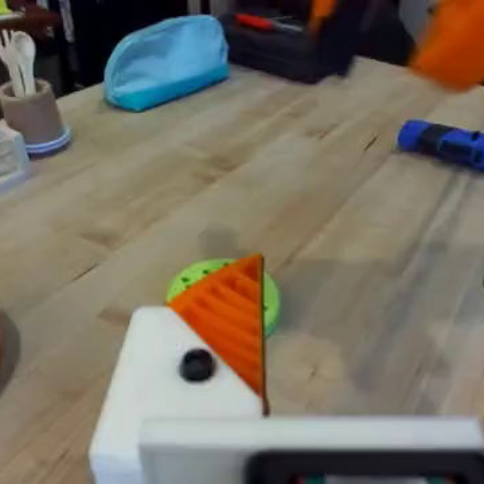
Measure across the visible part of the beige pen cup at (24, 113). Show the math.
True size ≈ 5.8 cm
Edge pixels: (4, 119), (56, 104)
Size in the image = √((56 − 4)² + (119 − 104)²) = 54 px
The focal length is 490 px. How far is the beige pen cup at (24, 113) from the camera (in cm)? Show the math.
Distance = focal length × true size / size in the image = 490 × 5.8 / 54 = 52.6 cm
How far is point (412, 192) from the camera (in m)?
0.555
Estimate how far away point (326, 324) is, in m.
0.388
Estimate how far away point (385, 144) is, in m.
0.650
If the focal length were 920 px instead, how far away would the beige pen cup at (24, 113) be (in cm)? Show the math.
Distance = focal length × true size / size in the image = 920 × 5.8 / 54 = 98.8 cm
